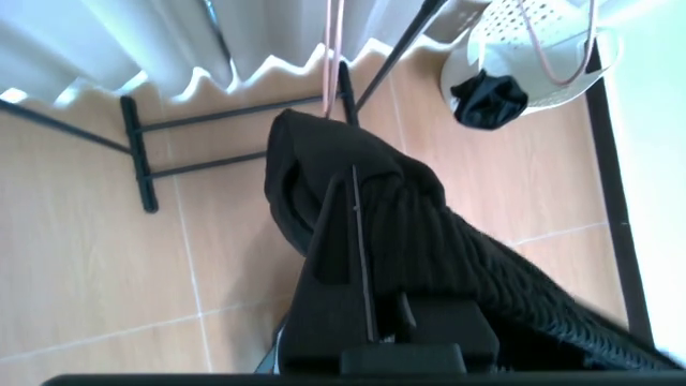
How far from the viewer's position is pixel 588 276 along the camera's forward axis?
4.763 ft

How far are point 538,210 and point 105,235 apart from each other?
1.622 meters

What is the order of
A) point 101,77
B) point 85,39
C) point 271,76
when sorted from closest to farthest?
point 85,39
point 101,77
point 271,76

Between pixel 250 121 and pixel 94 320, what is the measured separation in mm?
851

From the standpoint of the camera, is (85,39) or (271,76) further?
(271,76)

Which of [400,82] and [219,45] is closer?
[219,45]

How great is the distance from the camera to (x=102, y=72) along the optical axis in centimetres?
107.4

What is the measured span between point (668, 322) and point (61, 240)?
7.251ft

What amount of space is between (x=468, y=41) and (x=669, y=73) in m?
0.716

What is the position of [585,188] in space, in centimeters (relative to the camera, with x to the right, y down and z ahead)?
(102.2, -1.5, 146.9)

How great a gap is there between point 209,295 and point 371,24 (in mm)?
1054

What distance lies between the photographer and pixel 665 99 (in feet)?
3.945

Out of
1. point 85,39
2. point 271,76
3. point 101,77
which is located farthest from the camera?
point 271,76

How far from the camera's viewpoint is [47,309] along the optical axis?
1.156m

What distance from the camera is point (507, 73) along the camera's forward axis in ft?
4.613

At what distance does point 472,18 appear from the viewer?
1.177 m

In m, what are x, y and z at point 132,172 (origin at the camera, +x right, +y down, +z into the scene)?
(-0.722, -0.069, 1.226)

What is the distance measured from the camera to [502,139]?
142.7 cm

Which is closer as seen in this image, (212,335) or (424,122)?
(212,335)

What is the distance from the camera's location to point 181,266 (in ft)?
4.030

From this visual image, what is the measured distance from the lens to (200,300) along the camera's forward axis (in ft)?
4.041

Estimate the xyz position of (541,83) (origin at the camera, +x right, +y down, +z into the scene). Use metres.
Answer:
(0.738, -0.399, 1.294)

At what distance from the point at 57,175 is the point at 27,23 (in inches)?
23.41
